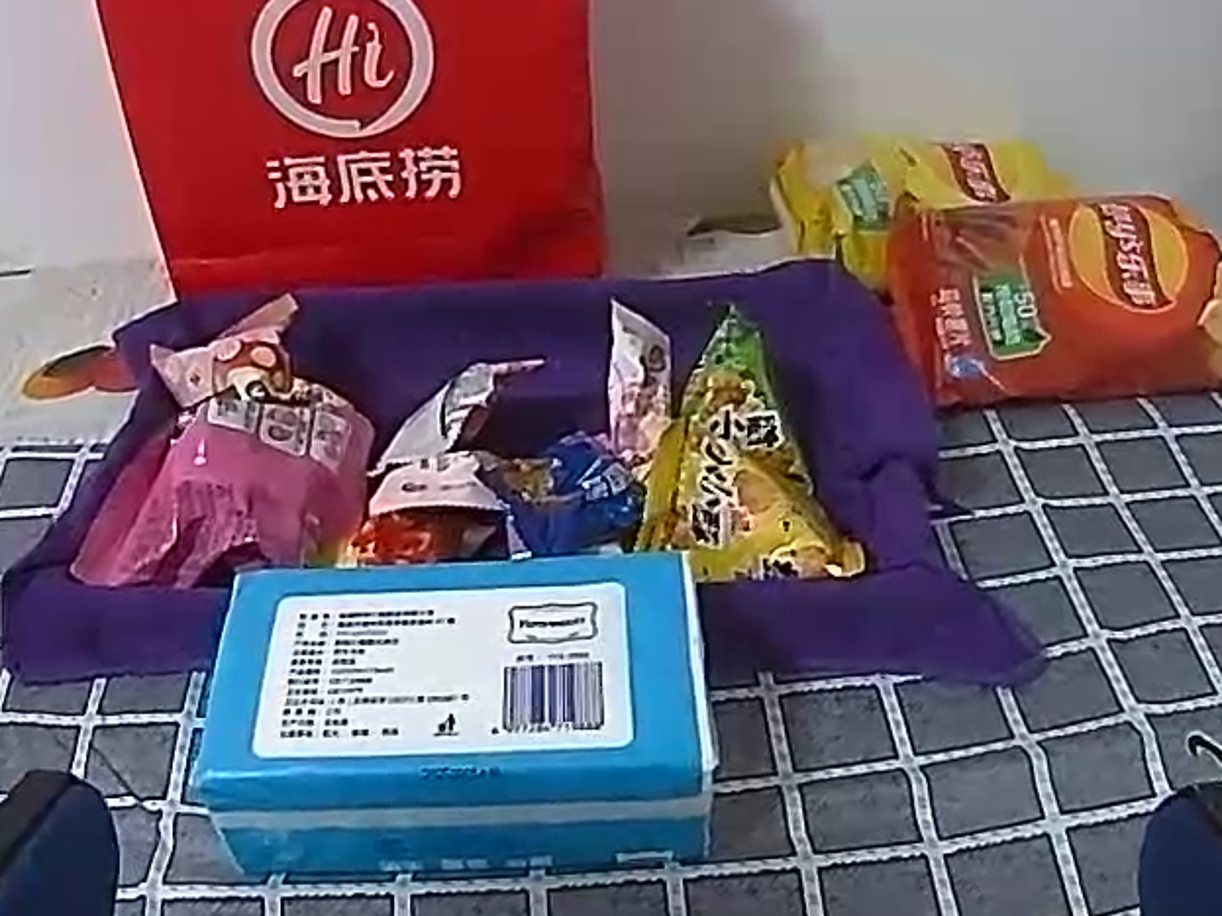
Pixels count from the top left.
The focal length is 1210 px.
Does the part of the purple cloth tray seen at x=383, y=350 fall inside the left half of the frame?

Yes.

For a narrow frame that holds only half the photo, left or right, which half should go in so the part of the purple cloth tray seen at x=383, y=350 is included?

Left.

